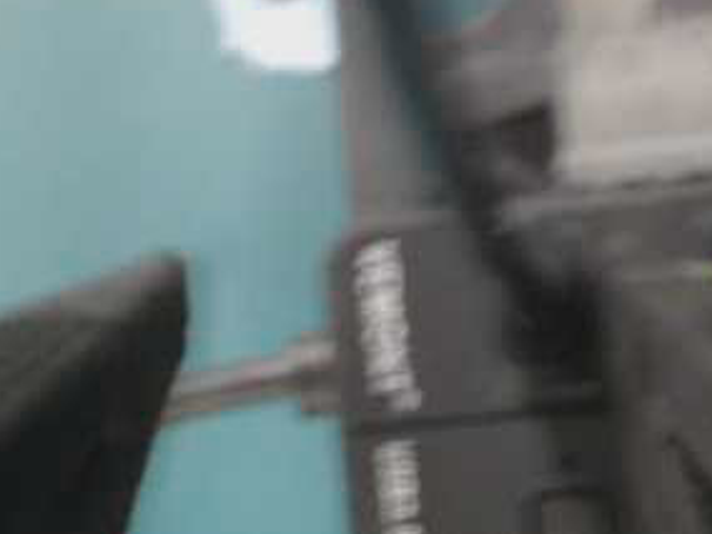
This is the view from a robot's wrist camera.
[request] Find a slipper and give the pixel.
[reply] I can't find the slipper in this picture.
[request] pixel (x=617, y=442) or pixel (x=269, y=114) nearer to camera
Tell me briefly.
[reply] Pixel (x=617, y=442), it seems.
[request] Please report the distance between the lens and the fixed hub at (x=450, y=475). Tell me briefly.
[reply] Looks like 16.7 centimetres.
